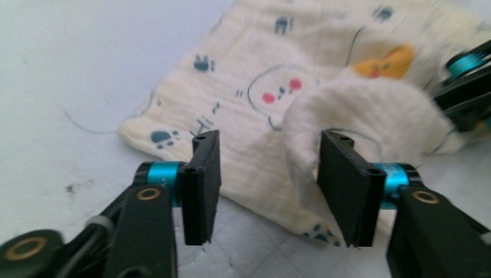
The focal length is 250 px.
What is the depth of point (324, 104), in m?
0.12
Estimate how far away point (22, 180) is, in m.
0.13
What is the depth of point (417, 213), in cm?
6.1
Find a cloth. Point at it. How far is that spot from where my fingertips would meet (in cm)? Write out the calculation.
Where the fingertips would meet: at (267, 155), depth ≈ 11.4 cm
Cloth: at (275, 55), depth ≈ 19.3 cm
Ahead = object depth - fingertip depth = 19.3 - 11.4 = 7.9 cm
Right of the fingertips ≈ 1.3 cm
Down from the fingertips ≈ -7.2 cm
Straight-line distance = sqrt(ahead^2 + right^2 + down^2) = sqrt(7.9^2 + 1.3^2 + (-7.2)^2) = 10.8 cm
